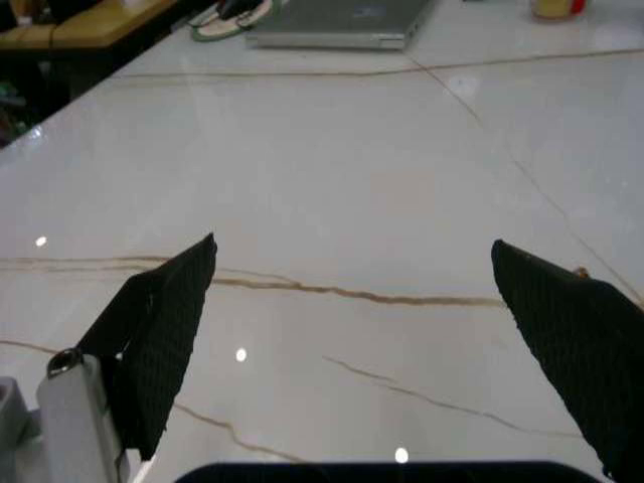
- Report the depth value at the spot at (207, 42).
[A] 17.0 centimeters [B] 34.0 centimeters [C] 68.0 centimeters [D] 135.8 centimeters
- C
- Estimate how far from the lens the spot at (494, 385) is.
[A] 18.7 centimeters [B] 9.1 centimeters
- A
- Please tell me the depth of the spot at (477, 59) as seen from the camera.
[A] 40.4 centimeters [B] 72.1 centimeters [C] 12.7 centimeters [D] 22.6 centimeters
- A
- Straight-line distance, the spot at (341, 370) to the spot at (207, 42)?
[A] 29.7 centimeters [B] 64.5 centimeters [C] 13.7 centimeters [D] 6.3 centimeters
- B
